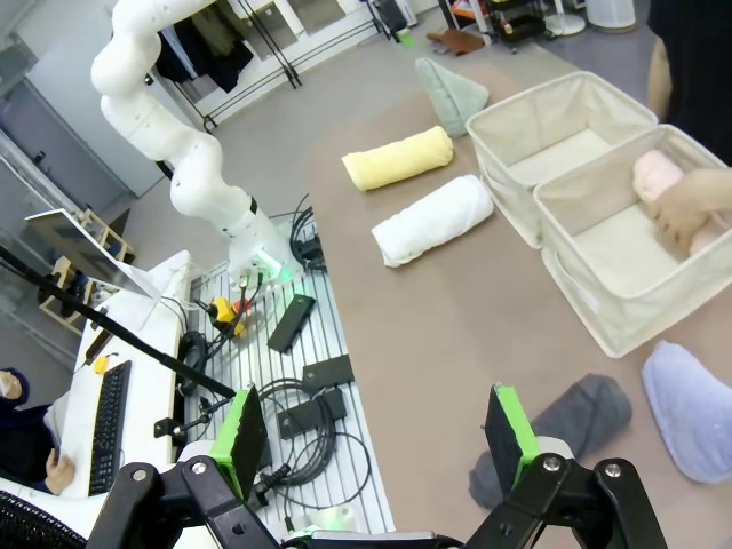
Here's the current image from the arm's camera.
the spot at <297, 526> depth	67 cm.
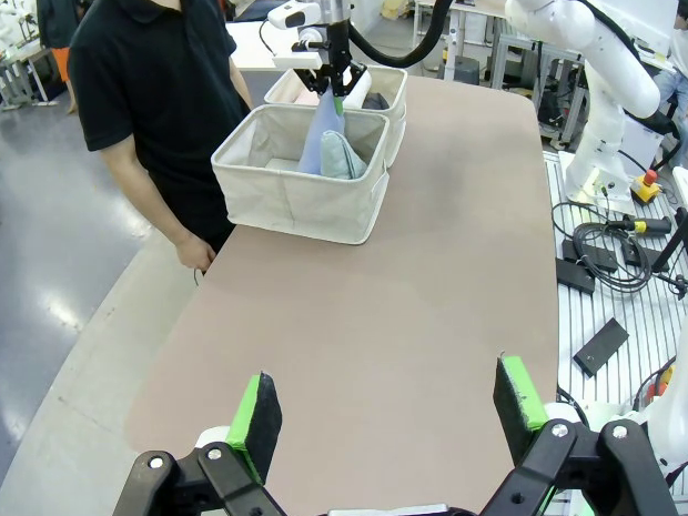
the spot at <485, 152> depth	88 cm.
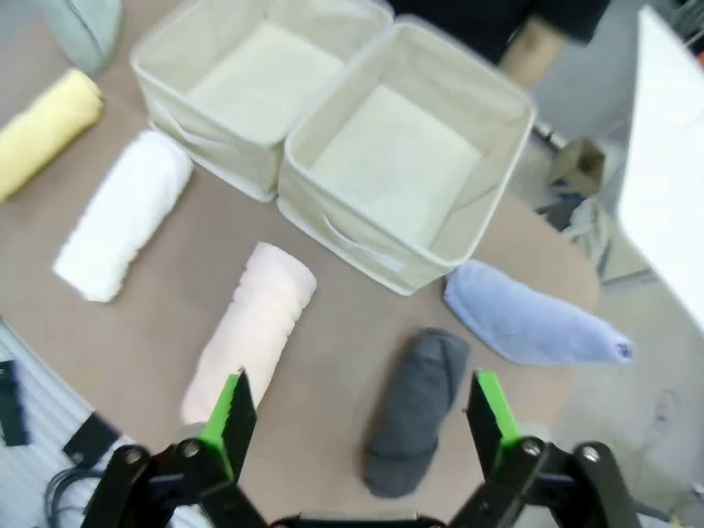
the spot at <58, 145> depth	43 cm.
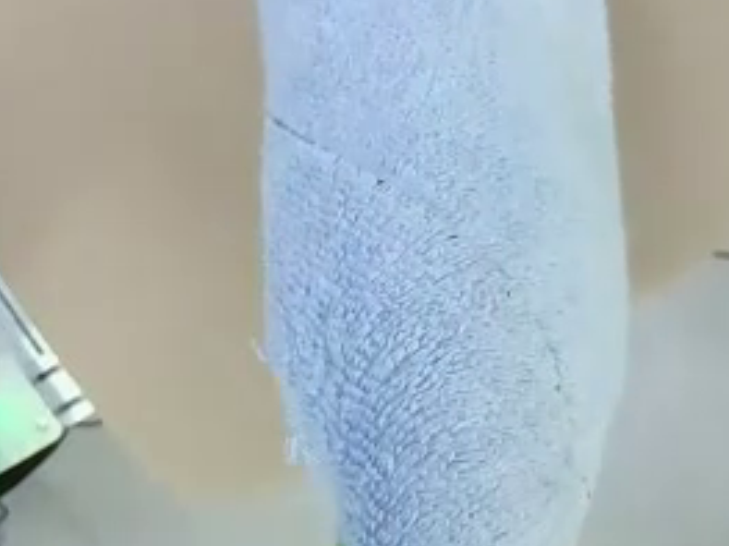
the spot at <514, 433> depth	12 cm.
